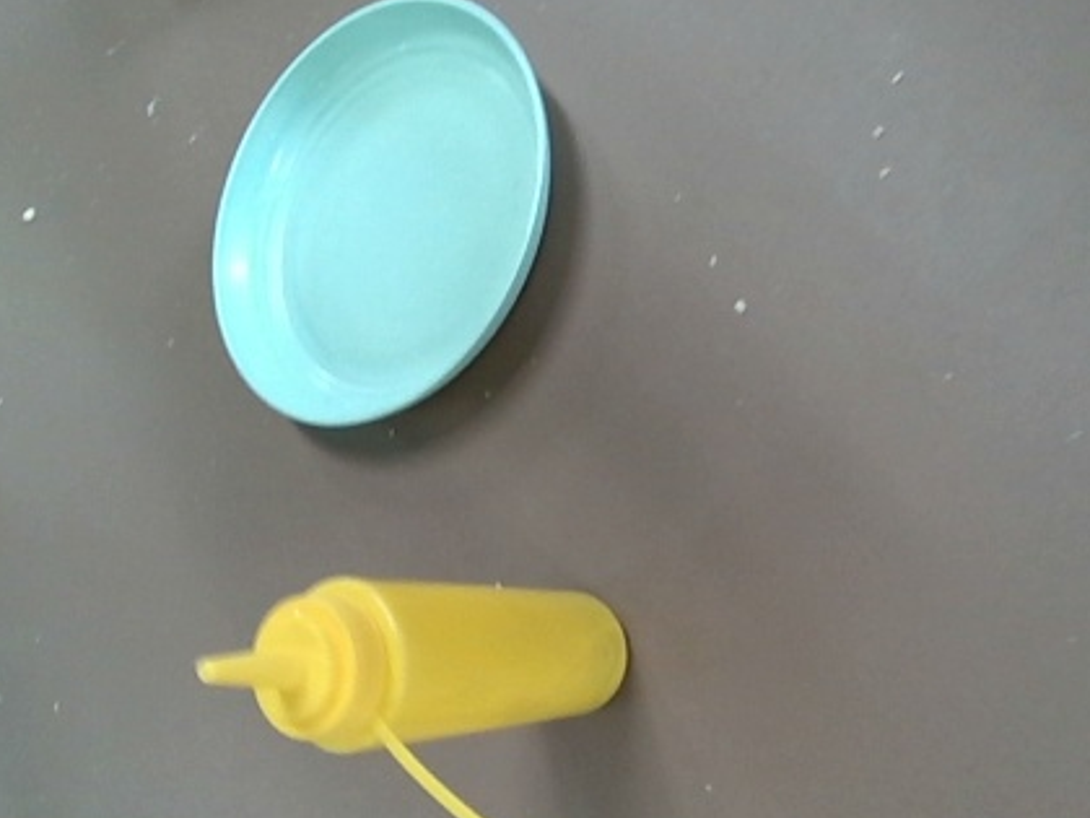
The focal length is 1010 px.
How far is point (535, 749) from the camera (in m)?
0.40
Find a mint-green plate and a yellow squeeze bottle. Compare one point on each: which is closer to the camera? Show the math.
Mint-green plate: at (380, 216), depth: about 47.4 cm
Yellow squeeze bottle: at (364, 663), depth: about 26.1 cm
Comparison: 26.1 < 47.4
Answer: yellow squeeze bottle
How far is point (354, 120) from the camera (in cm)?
48.8
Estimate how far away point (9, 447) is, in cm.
62.5
